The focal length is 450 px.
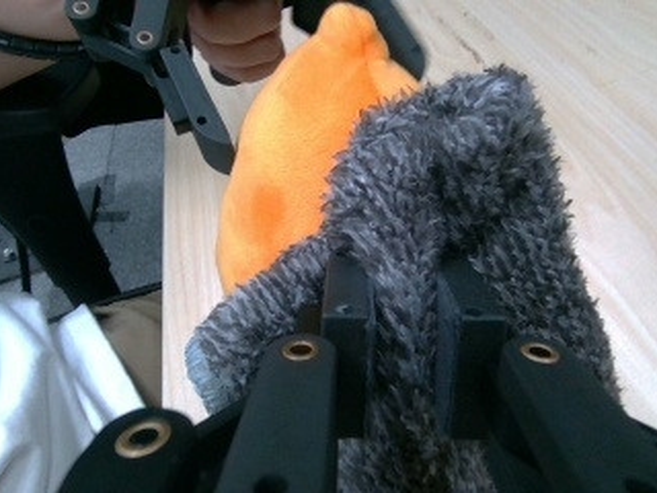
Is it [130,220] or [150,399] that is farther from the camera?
[130,220]

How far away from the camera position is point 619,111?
291 mm

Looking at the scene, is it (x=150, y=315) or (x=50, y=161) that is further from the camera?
(x=50, y=161)

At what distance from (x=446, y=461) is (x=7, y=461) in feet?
0.838

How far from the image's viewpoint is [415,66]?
164 mm

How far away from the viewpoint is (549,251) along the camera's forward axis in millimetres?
85

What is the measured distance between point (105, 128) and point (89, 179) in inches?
11.77

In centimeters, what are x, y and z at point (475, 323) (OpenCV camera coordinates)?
(2.3, 1.2, 6.9)

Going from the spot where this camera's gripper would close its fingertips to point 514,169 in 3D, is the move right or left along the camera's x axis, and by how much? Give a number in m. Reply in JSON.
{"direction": "right", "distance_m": 0.020}

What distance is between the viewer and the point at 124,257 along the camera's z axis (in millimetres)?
1277

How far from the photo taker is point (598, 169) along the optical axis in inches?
10.35

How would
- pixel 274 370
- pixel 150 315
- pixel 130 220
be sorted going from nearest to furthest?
pixel 274 370 → pixel 150 315 → pixel 130 220

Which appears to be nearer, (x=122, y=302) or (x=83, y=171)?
(x=122, y=302)

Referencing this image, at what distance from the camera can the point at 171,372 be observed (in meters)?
0.232

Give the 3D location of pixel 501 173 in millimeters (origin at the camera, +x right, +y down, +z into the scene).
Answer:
(31, -13, 79)

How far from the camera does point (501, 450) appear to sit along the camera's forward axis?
67mm

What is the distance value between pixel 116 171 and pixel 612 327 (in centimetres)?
161.6

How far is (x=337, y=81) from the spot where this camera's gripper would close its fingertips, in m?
0.054

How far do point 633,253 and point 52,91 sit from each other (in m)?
0.405

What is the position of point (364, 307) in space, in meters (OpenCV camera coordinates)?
(0.006, 0.010, 0.074)

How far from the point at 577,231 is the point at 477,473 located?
0.193m

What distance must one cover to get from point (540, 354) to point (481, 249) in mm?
26

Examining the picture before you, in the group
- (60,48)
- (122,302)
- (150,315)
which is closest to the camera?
(60,48)

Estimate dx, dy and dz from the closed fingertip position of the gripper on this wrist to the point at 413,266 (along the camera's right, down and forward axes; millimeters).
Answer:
(2, -3, -30)

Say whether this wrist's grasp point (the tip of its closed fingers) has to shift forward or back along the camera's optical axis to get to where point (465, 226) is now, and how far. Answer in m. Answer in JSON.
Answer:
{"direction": "back", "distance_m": 0.026}

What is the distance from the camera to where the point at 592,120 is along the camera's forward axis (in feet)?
0.955

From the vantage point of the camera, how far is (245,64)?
24.0 cm
